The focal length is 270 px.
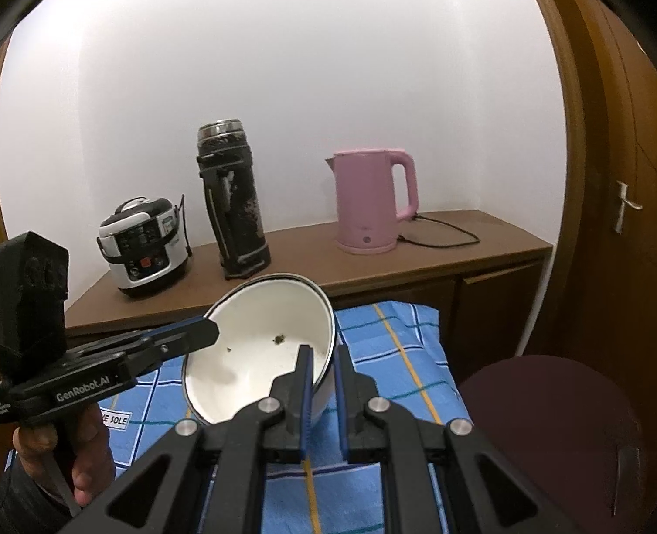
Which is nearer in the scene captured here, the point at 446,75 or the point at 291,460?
the point at 291,460

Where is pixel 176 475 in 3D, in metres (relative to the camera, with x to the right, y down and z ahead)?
(-0.037, 0.051, 0.042)

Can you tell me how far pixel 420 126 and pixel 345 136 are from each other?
0.874ft

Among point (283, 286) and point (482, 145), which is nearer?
point (283, 286)

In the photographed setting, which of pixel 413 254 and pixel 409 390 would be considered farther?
pixel 413 254

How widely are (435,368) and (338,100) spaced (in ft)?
2.479

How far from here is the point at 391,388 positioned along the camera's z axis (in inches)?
12.47

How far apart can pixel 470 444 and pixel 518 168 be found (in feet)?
2.916

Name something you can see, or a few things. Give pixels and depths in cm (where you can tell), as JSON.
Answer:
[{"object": "rice cooker", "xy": [144, 248], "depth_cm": 47.8}, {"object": "dark round stool", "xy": [549, 433]}, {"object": "wooden sideboard", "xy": [458, 254], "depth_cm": 55.9}, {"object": "pink kettle", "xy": [372, 201], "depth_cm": 55.8}, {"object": "tall black flask", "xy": [233, 205], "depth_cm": 49.5}]

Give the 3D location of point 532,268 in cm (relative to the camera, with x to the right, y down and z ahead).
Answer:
(56.8, -0.6, 58.2)

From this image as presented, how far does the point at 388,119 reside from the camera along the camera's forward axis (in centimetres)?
74.7

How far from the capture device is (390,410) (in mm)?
74

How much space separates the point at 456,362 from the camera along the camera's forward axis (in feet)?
2.104

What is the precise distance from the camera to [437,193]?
87.6cm

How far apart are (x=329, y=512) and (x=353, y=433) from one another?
21.0 centimetres

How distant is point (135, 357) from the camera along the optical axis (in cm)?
10.6

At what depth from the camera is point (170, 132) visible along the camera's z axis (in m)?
0.642

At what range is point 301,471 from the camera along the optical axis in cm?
21.9
